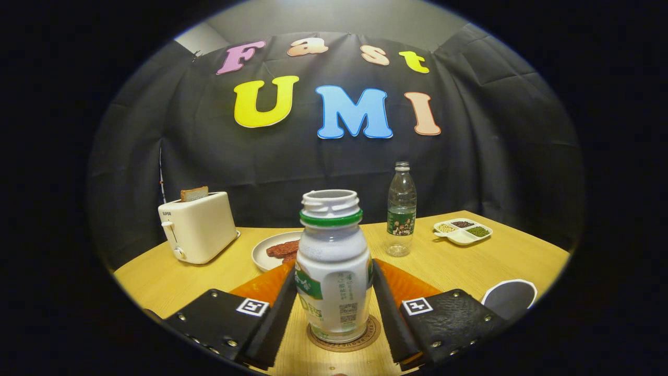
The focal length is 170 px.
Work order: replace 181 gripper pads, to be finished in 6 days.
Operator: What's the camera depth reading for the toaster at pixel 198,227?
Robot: About 0.251 meters
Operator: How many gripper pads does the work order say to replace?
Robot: 181 gripper pads
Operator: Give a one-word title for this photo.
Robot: Tabletop
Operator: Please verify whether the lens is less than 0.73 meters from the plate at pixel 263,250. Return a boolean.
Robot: True
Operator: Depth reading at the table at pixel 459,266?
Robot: About 0.242 meters
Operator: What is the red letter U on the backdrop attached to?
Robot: The U is yellow, and it's on a black cloth.
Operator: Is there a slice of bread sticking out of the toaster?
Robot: Yes, a slice of bread is sticking out of the top of the toaster.
